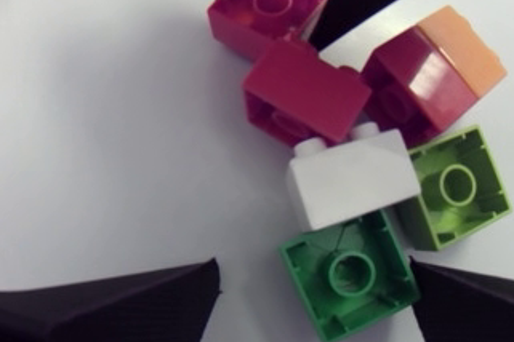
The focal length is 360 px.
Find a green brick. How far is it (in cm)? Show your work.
Position in the image: (346, 261)
Endpoints: (300, 296), (400, 251)
Size in pixels = √((400 − 300)² + (296 − 251)²) = 110 px
Actual size ≈ 3.3 cm
Depth = focal length × actual size ÷ size in pixels = 360 × 3.3 ÷ 110 = 10.8 cm
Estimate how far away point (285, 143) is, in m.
0.12
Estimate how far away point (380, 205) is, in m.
0.09
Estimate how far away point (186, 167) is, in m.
0.12
